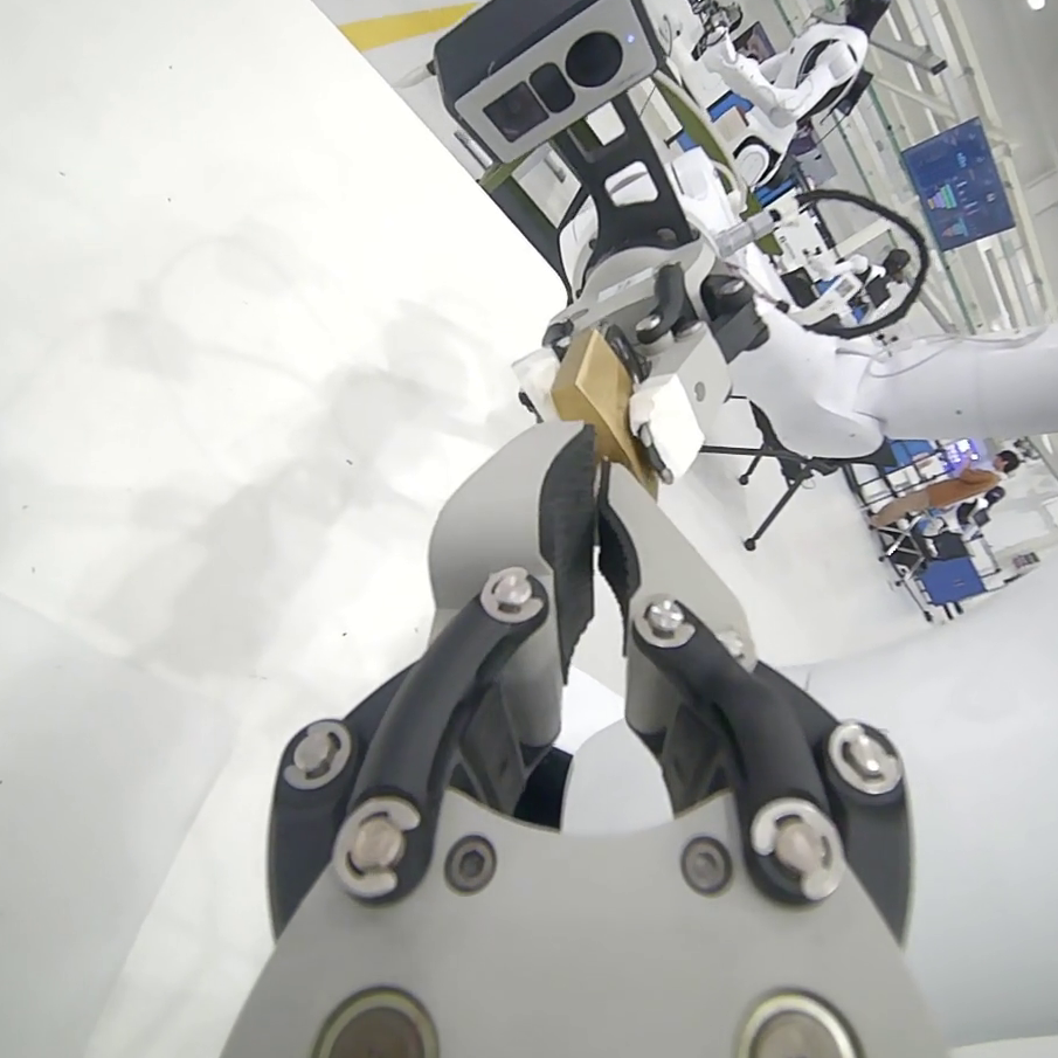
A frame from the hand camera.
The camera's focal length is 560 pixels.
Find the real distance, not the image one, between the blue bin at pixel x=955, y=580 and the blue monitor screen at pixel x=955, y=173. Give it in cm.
About 352.1 centimeters
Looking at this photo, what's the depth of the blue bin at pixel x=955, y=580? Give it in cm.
About 454.0 centimeters
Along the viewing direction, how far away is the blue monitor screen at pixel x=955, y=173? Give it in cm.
About 472.8 centimeters
